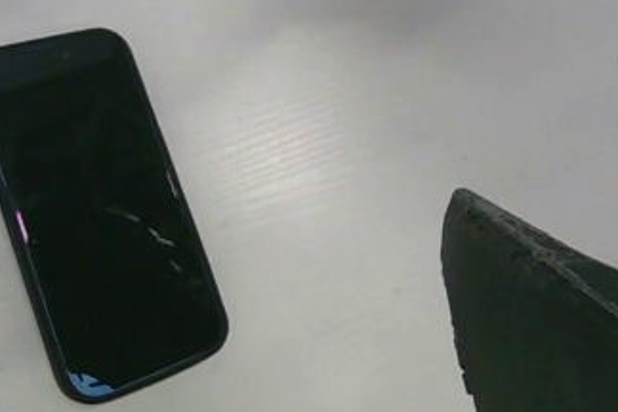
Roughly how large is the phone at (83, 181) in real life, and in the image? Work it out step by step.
True size ≈ 15.1 cm
Opposite edges: (34, 40), (153, 382)
Apparent size = √((153 − 34)² + (382 − 40)²) = 362 px
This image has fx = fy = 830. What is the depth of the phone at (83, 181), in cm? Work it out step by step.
Distance from the camera = focal length × true size / apparent size = 830 × 15.1 / 362 = 34.6 cm
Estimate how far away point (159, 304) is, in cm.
34.2
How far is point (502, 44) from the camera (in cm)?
49.1
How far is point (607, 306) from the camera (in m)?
0.089
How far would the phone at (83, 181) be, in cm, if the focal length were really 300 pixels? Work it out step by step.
Distance from the camera = focal length × true size / apparent size = 300 × 15.1 / 362 = 12.5 cm
